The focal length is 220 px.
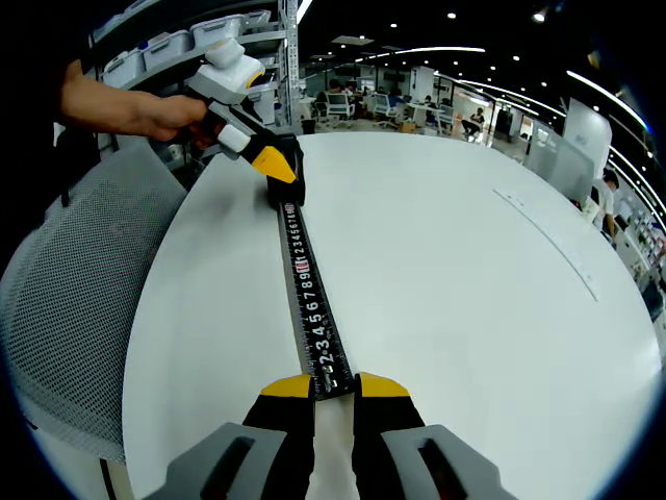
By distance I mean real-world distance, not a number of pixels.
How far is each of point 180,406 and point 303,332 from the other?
0.358 ft

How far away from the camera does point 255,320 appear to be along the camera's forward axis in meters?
0.155

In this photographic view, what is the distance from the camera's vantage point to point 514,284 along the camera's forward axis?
18.1 cm

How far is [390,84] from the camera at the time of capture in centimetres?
393.9

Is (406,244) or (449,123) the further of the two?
(449,123)

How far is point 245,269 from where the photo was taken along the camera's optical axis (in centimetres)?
19.1

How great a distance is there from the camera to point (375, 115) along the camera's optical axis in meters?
3.958

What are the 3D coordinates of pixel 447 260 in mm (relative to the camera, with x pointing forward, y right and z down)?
(203, 112, -4)

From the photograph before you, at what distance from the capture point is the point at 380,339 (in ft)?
0.483

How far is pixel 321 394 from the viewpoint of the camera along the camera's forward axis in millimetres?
101

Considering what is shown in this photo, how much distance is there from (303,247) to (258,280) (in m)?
0.049

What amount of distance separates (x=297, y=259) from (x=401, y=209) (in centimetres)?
15.6

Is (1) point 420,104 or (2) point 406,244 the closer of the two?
(2) point 406,244

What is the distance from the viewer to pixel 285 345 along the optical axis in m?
0.143

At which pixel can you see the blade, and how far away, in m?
(310, 302), 0.150 m

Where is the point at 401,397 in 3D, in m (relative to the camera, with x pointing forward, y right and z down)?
(0.079, 0.027, 0.057)

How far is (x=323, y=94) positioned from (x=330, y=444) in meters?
4.570

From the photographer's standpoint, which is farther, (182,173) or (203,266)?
(182,173)
